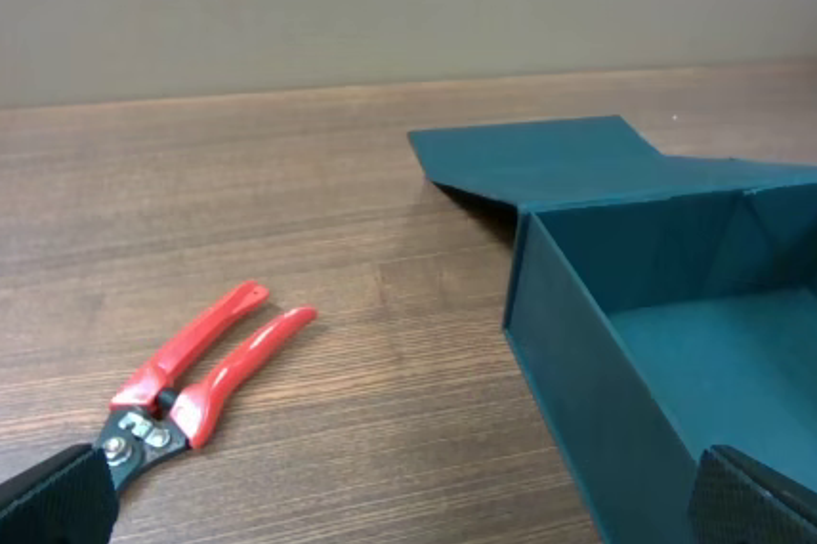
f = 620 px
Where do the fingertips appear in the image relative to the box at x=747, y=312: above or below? In the image, the fingertips are below the box at x=747, y=312.
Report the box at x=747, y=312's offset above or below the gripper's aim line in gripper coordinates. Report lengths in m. For the arm to point straight at the box at x=747, y=312, its up/down shift in gripper coordinates is 0.115 metres down.
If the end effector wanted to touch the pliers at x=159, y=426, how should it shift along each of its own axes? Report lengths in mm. You'd move 111 millimetres to the left, 120 millimetres down and 145 millimetres forward.
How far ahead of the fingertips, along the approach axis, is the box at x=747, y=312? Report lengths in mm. About 238 millimetres, forward only.
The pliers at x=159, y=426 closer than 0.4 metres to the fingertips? Yes
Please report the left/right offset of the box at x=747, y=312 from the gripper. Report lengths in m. Around 0.198 metres to the right.
